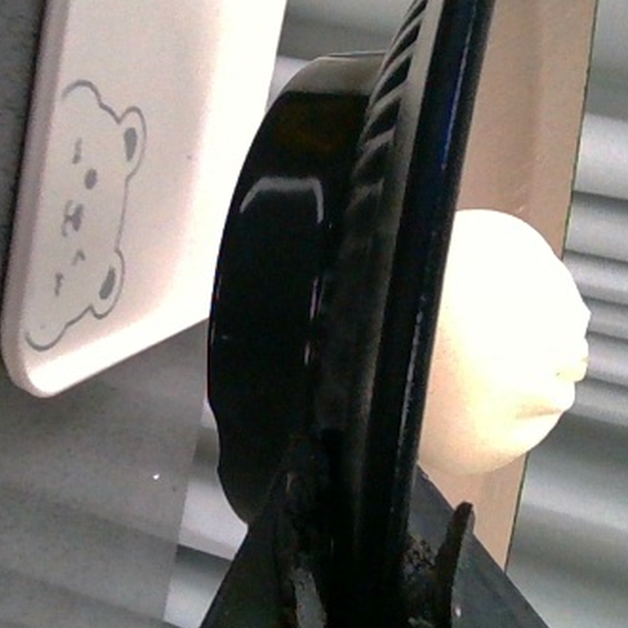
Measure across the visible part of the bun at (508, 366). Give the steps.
Actual span ≈ 5.1 cm
Endpoints: (494, 471), (529, 226)
Apparent span = √((529 − 494)² + (471 − 226)²) = 247 px
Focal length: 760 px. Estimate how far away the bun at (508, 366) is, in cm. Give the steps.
Depth = focal length × actual span ÷ apparent span = 760 × 5.1 ÷ 247 = 15.7 cm
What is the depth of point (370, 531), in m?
0.07
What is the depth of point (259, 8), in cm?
50.7
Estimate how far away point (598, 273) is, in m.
0.52
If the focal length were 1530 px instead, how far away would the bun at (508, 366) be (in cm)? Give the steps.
Depth = focal length × actual span ÷ apparent span = 1530 × 5.1 ÷ 247 = 31.6 cm
